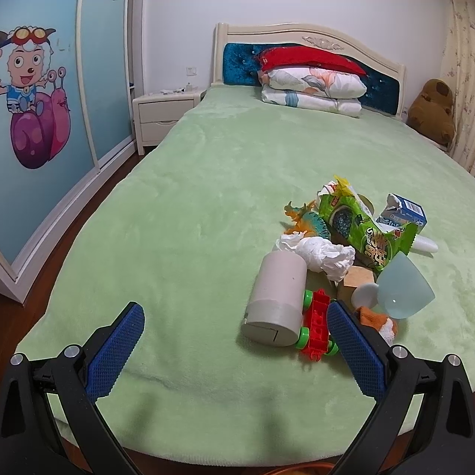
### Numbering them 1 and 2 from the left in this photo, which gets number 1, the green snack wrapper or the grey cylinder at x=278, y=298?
The grey cylinder

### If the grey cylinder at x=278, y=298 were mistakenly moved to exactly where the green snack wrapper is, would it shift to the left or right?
Right

